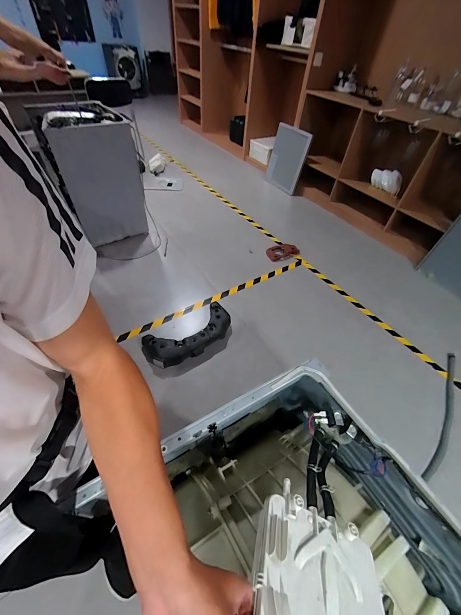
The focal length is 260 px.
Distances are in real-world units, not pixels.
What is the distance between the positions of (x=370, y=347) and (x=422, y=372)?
0.288 meters

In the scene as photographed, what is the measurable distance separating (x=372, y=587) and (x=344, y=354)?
50.26 inches

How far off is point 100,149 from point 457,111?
7.922 feet

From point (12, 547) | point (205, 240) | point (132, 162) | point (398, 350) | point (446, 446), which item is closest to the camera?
point (12, 547)

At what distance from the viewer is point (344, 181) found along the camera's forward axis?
2.253 m

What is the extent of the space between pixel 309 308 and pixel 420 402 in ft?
2.566

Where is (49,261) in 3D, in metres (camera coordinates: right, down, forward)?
(-0.142, -0.036, 0.200)

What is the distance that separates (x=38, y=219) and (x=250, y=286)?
5.507ft

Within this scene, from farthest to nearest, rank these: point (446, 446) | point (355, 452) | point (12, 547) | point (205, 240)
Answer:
point (205, 240) > point (446, 446) > point (355, 452) > point (12, 547)

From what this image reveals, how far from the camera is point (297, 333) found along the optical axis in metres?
1.613

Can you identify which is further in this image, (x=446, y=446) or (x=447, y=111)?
(x=447, y=111)

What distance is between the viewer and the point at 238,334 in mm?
1563

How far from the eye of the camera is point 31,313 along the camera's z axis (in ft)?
0.670

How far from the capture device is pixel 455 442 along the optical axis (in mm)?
1198

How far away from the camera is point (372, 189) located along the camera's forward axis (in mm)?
2079

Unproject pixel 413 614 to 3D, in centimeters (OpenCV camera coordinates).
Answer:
(26.8, 44.9, 37.4)

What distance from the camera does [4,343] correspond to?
19.4cm

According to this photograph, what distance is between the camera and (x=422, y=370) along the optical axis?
1432 mm

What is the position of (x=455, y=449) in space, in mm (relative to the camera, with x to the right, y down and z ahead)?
(1041, 656, 1182)

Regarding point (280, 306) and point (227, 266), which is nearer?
point (280, 306)

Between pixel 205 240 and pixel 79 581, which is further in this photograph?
pixel 205 240

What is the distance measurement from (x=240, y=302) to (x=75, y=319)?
150.8 cm

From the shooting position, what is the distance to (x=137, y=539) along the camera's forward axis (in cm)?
22.9
